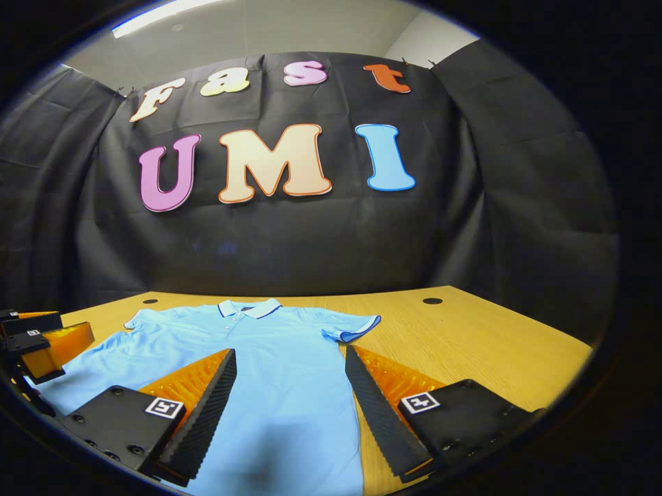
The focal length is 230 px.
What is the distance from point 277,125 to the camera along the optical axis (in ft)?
2.134

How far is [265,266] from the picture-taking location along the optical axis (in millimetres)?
660

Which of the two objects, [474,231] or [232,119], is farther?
[474,231]

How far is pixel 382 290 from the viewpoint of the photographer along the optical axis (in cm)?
70.3

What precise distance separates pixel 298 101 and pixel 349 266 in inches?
28.13

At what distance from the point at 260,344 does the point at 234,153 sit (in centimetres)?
65.5

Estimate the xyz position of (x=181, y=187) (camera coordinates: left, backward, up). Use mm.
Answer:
(493, -591, 243)

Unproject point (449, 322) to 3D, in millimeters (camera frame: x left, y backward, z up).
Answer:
(-286, -438, -191)

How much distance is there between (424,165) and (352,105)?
1.200 ft

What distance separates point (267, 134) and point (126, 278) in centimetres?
82.8

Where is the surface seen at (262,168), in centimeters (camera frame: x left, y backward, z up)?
(20.8, -63.5, 29.1)

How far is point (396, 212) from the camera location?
0.681 meters

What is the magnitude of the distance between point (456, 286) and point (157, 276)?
1.107m

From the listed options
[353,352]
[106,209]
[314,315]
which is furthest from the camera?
[106,209]

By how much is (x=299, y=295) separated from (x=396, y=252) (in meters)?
0.346

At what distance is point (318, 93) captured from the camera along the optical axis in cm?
66.5

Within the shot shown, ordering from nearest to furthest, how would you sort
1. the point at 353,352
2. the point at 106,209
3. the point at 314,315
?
the point at 353,352, the point at 314,315, the point at 106,209

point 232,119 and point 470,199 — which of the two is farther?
point 470,199

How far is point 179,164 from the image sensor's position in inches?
22.98

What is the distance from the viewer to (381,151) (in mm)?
676

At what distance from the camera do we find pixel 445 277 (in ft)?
2.364

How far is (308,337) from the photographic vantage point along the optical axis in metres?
0.388
